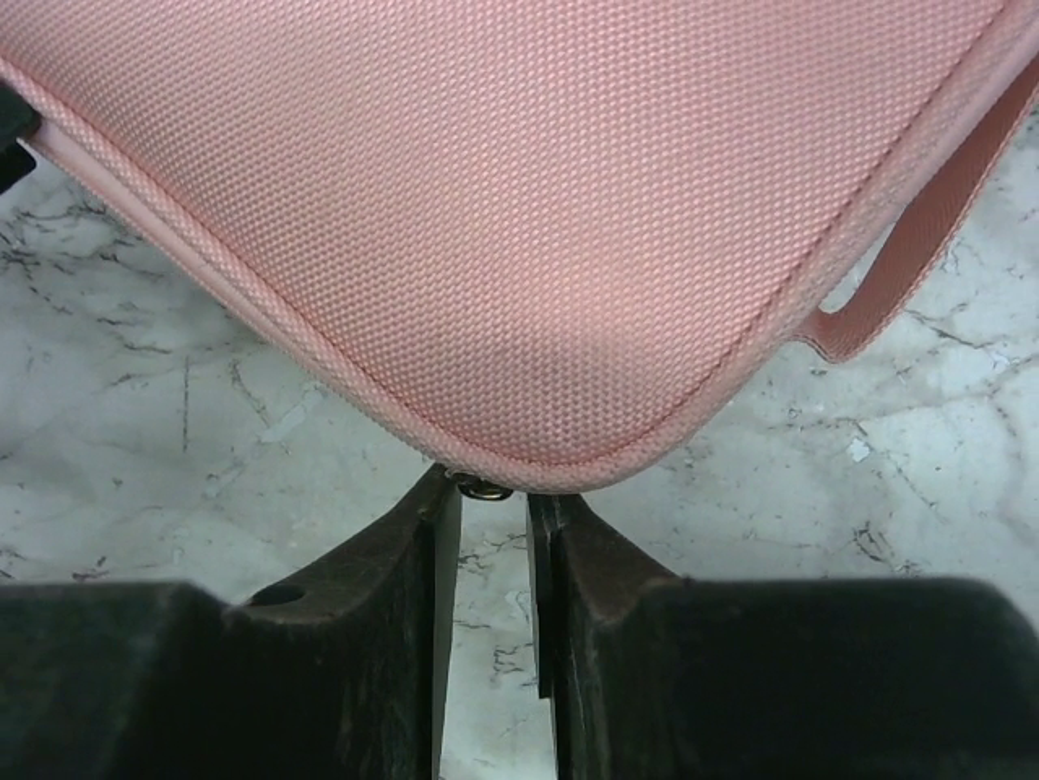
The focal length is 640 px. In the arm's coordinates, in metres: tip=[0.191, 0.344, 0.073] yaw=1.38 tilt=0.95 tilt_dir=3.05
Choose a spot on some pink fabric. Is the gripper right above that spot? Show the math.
Pink fabric: at (536, 223)
Going straight down, the gripper lands at: (493, 471)
Offset right in the picture ≈ 0.015 m
Offset up in the picture ≈ 0.045 m
Picture right, in the arm's axes = (cos(yaw), sin(yaw)) = (cos(1.38), sin(1.38)) = (0.190, 0.982)
Picture up, in the arm's axes = (-sin(yaw), cos(yaw)) = (-0.982, 0.190)
Move = offset right × picture right + offset up × picture up = 0.015 × (0.190, 0.982) + 0.045 × (-0.982, 0.190) = (-0.041, 0.023) m
Goal = tip + move = (0.191, 0.344) + (-0.041, 0.023) = (0.150, 0.367) m
Length of the move = √((-0.041)² + 0.023²) = 0.047 m
Lined up (within 0.02 m)? 0.047 ≥ 0.02, so no
